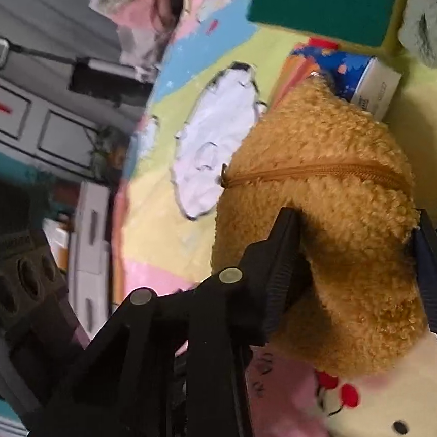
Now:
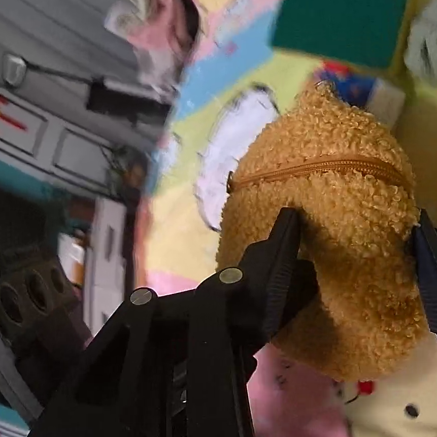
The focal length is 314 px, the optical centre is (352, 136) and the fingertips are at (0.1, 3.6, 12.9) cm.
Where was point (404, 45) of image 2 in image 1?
[399, 21]
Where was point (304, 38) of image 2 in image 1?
[290, 15]
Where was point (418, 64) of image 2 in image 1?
[415, 42]
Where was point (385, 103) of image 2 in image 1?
[378, 85]
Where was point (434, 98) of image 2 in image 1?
[432, 79]
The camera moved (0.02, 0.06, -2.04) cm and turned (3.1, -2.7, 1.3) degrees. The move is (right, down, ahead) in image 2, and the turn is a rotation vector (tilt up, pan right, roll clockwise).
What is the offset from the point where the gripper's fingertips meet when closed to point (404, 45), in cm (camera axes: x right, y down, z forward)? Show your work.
Same point in image 1: (399, 21)
Lens distortion: small
Without the rotation = (399, 21) rotated by (-3.1, 2.7, -1.3) degrees = (411, 38)
Shift in x = 411 - 404 = 7 px, too small to triangulate
Depth by eye ≈ 17.5 cm
Right of the camera ≈ 3.0 cm
Down from the camera ≈ -5.3 cm
Offset = (right, down, depth) - fingertips = (3.0, -5.3, 17.5) - (0.1, 3.6, 12.9) = (2.9, -8.9, 4.6) cm
If I closed now, would that point be between the fingertips? no
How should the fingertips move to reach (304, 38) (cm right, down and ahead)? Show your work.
Same point in image 1: (290, 15)
Lens distortion: too large to triangulate
Depth by eye ≈ 19.4 cm
Right of the camera ≈ -3.1 cm
Down from the camera ≈ -6.3 cm
Offset = (right, down, depth) - fingertips = (-3.1, -6.3, 19.4) - (0.1, 3.6, 12.9) = (-3.2, -9.9, 6.5) cm
If I closed now, would that point be between the fingertips? no
